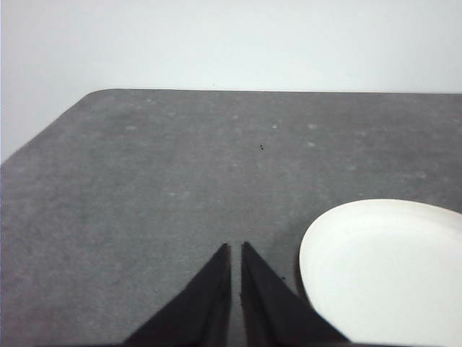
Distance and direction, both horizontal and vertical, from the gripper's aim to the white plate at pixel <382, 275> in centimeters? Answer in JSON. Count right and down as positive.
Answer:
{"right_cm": 12.5, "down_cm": 11.1}
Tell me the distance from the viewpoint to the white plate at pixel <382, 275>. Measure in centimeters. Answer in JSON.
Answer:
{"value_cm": 28.5}
